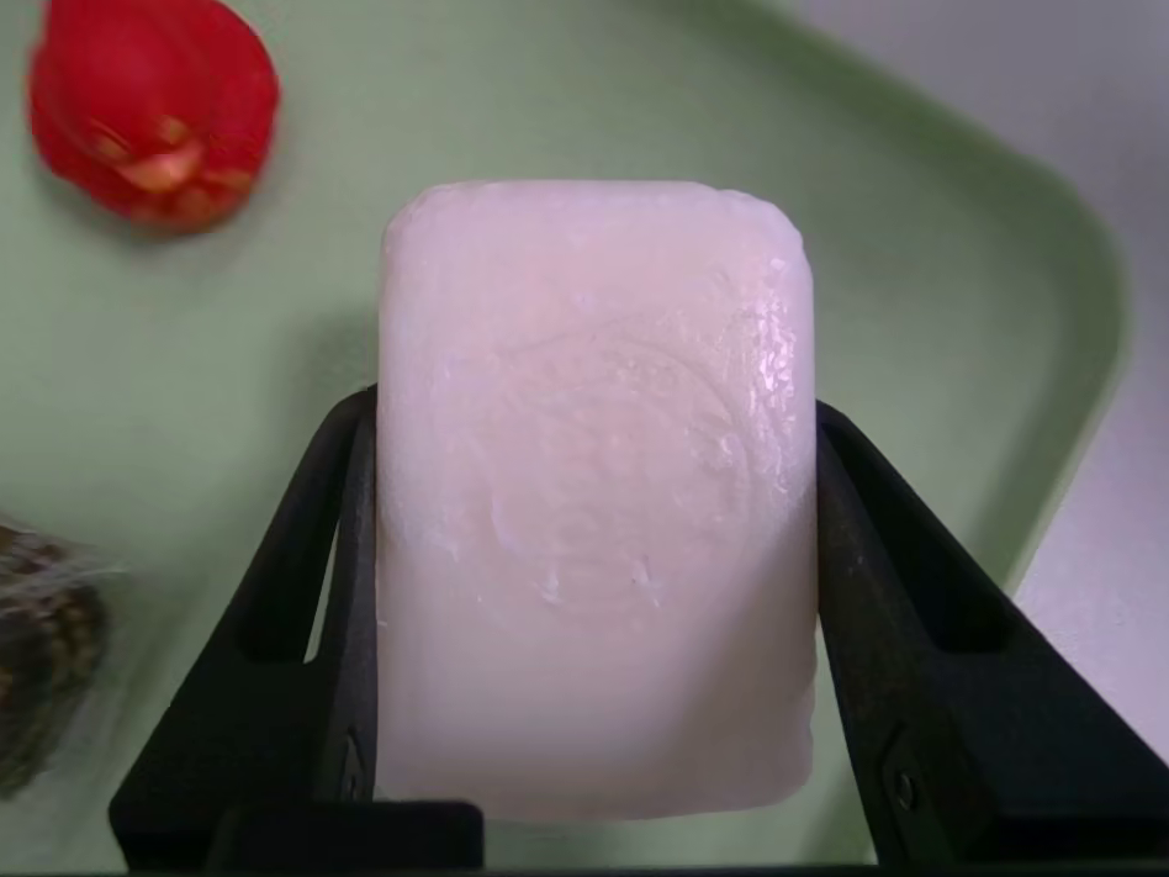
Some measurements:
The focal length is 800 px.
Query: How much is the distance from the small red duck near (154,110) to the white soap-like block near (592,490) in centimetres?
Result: I get 9.3 cm.
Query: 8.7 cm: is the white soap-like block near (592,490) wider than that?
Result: no
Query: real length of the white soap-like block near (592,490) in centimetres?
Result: About 9.0 cm.
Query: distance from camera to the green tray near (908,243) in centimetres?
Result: I'd estimate 17.0 cm.
